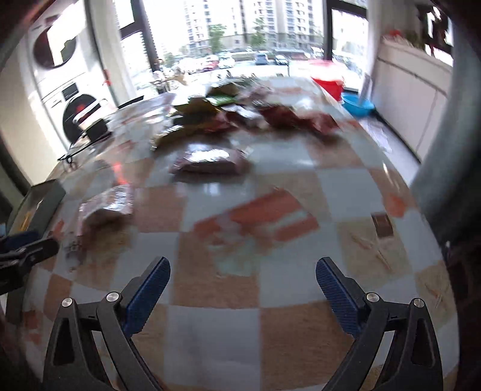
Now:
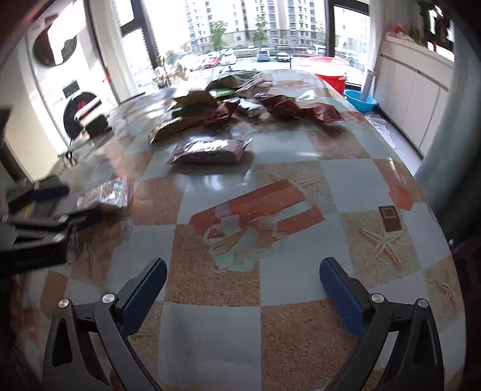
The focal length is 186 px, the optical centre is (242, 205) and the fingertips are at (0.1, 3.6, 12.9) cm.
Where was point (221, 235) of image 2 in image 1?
[222, 242]
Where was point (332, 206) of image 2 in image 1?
[327, 214]
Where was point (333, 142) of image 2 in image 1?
[329, 151]
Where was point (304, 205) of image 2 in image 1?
[300, 213]
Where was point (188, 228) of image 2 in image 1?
[191, 235]
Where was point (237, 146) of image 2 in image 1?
[238, 157]
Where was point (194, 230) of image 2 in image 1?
[196, 237]
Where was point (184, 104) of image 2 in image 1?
[184, 111]
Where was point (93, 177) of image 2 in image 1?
[95, 183]
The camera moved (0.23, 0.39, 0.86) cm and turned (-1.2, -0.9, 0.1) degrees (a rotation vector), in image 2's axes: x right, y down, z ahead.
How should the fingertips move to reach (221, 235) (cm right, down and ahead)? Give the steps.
Match in image 1: (222, 242)
Lens distortion: small
With the camera's turn undone = (222, 242) rotated by (1.2, 0.9, -0.1) degrees = (225, 238)
Parallax in x = 225 − 221 = 4 px, too small to triangulate
Depth by eye ≈ 13.5 cm
Right of the camera = (x − centre x) × depth ÷ focal length = (221 − 242) × 13.5 ÷ 186 = -1.5 cm
Down from the camera = (y − centre y) × depth ÷ focal length = (235 − 205) × 13.5 ÷ 186 = 2.2 cm
Offset = (right, down, depth) − fingertips = (-1.5, 2.2, 13.5) − (0.1, 3.6, 12.9) = (-1.6, -1.4, 0.6) cm
Between the fingers? maybe
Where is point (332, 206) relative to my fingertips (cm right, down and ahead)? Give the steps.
Match in image 1: (327, 214)
Lens distortion: small
With the camera's turn undone = (327, 214) rotated by (1.2, 0.9, -0.1) degrees = (331, 210)
Parallax in y = 210 − 206 = 4 px, too small to triangulate
Depth by eye ≈ 13.7 cm
Right of the camera ≈ 7.2 cm
Down from the camera ≈ 0.1 cm
Offset = (right, down, depth) − fingertips = (7.2, 0.1, 13.7) − (0.1, 3.6, 12.9) = (7.1, -3.5, 0.8) cm
Between the fingers? no
